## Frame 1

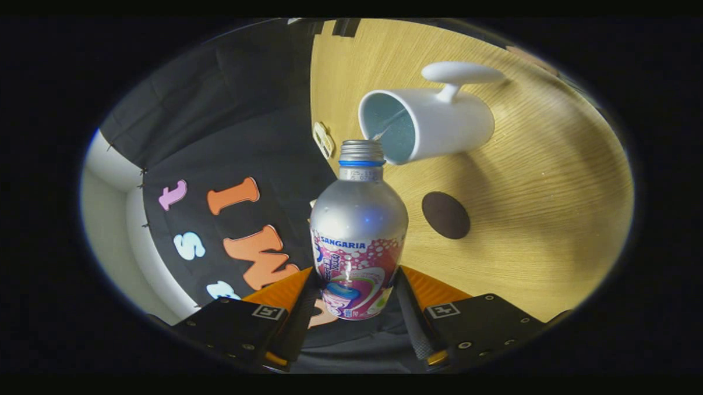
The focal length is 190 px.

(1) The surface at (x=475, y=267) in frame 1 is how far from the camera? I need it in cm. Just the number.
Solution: 19.2
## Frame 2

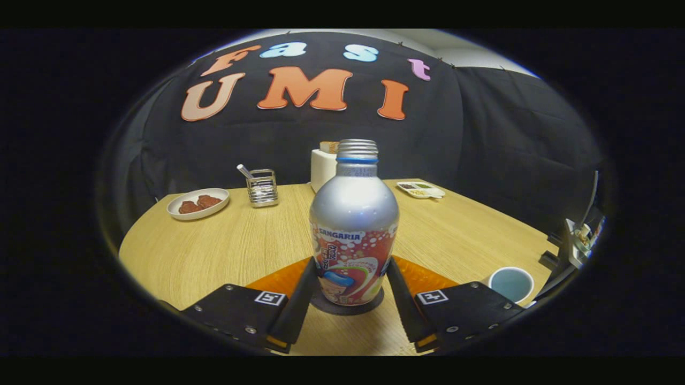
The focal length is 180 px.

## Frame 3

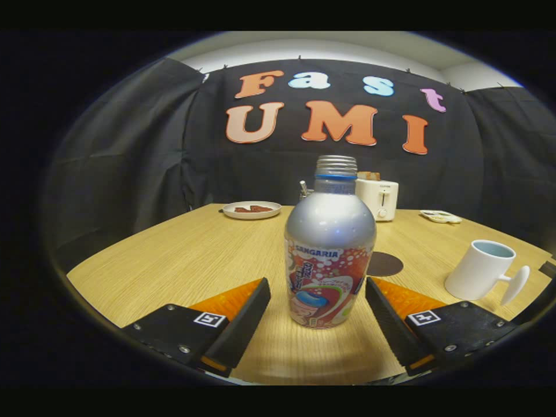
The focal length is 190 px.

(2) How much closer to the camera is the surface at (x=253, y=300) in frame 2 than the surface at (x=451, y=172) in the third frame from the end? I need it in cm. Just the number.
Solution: 11.4
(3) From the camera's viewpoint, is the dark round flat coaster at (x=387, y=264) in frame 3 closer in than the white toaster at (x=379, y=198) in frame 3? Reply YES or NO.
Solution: YES
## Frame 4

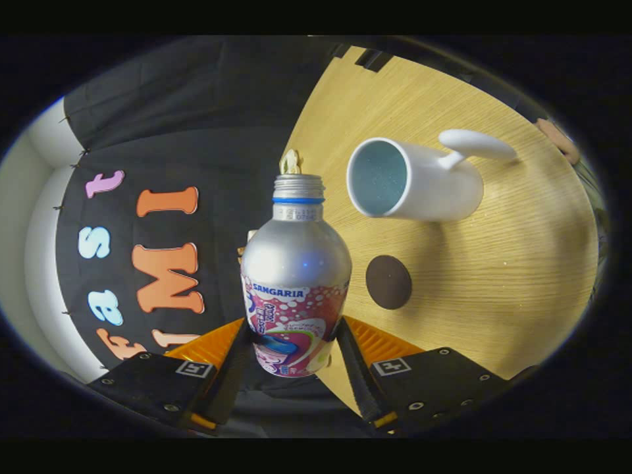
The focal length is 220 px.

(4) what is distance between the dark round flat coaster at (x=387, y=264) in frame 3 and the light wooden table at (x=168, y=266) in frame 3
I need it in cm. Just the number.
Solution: 33.9
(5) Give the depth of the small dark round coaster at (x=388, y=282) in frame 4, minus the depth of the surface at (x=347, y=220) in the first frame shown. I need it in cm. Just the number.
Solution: 13.3
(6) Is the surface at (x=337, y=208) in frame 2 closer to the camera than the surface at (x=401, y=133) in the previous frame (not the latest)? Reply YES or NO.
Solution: YES
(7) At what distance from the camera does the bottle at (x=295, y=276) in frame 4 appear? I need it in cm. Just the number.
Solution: 9.3
